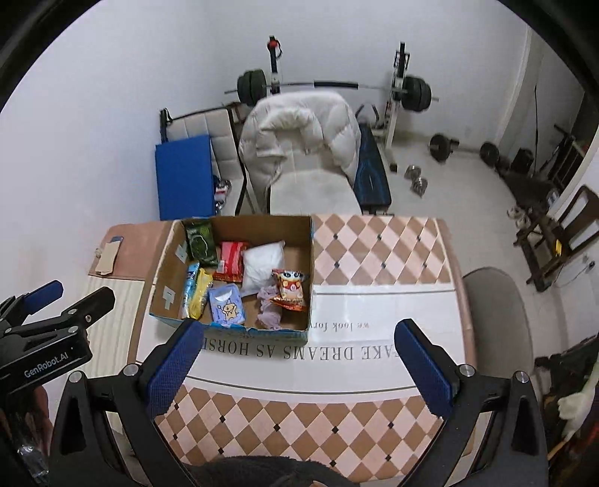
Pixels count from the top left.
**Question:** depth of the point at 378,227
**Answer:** Maybe 58.6 cm.

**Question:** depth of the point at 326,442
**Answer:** Maybe 33.9 cm.

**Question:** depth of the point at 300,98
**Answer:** Maybe 86.7 cm.

